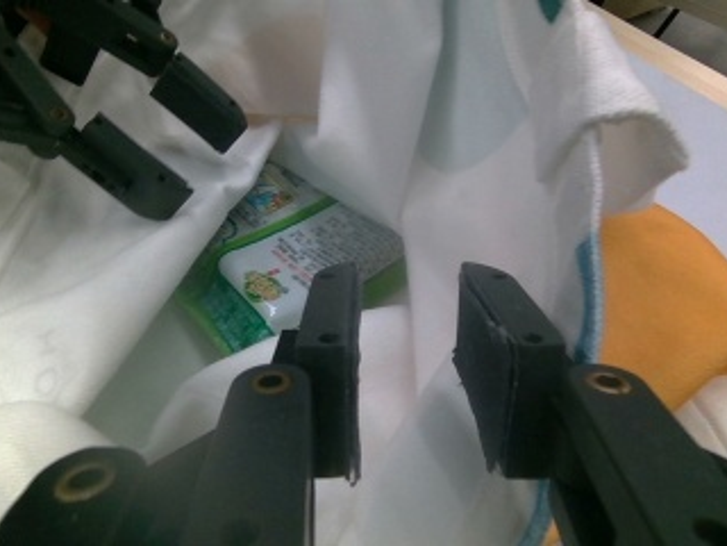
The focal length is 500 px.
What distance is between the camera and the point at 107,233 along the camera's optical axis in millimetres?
194

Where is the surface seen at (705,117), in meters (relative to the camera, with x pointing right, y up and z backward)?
(0.226, 0.103, -0.322)

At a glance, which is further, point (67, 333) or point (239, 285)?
point (239, 285)

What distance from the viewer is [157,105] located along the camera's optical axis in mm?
227

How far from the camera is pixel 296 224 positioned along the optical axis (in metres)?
0.231

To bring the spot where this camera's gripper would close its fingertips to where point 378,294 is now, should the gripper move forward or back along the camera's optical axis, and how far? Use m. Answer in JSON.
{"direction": "forward", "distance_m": 0.104}

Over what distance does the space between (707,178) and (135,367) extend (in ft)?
1.045

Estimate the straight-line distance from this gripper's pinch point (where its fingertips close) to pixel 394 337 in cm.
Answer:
6.8

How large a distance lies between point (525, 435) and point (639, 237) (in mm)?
165

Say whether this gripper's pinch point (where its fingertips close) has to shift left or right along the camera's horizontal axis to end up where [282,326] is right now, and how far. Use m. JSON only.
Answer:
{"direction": "left", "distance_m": 0.040}

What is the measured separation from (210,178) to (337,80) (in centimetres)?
7.2

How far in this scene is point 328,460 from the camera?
3.01 inches

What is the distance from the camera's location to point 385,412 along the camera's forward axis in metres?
0.173

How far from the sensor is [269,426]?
60 mm

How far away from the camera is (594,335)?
0.085 metres

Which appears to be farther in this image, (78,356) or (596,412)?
(78,356)

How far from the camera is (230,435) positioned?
0.059 m

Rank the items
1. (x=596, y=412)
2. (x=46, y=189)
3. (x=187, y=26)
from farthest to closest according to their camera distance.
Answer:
(x=187, y=26) > (x=46, y=189) > (x=596, y=412)

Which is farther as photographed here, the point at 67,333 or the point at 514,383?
the point at 67,333

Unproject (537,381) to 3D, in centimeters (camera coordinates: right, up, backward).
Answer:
(2.6, -1.6, -7.4)

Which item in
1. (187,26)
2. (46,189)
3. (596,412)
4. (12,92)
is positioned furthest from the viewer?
(187,26)

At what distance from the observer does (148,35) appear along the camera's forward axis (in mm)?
191

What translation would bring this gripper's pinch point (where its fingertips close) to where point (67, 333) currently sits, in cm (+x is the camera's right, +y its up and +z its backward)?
(-10.6, -1.3, -4.9)

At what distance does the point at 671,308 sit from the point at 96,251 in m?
0.219

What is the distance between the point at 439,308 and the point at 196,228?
0.331 feet

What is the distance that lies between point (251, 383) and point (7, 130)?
137 millimetres

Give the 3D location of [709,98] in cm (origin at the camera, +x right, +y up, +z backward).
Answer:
(23.8, 11.9, -33.5)
